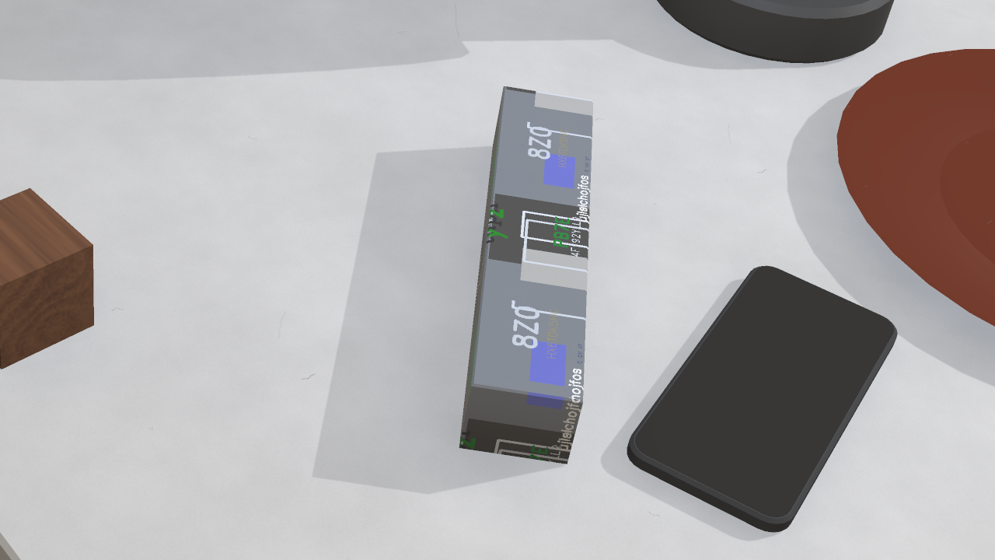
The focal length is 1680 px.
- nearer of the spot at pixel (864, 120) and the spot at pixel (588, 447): The spot at pixel (588, 447).
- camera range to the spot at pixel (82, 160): 75.6 cm.
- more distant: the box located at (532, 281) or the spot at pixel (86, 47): The spot at pixel (86, 47).
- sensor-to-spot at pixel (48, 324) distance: 65.8 cm.
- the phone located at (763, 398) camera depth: 69.3 cm.
